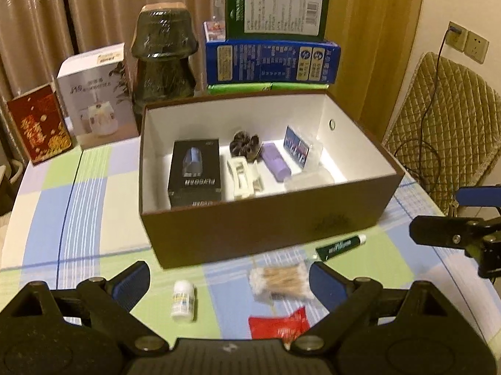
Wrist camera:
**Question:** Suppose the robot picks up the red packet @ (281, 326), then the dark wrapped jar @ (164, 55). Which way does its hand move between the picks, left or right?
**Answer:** Left.

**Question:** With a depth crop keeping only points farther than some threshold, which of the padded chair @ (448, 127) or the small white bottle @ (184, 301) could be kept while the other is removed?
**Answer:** The padded chair.

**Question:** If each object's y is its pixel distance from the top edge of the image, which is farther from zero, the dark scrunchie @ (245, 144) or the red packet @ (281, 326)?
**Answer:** The red packet.

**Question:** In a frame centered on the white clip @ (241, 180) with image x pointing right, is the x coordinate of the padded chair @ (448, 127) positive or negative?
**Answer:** Positive.

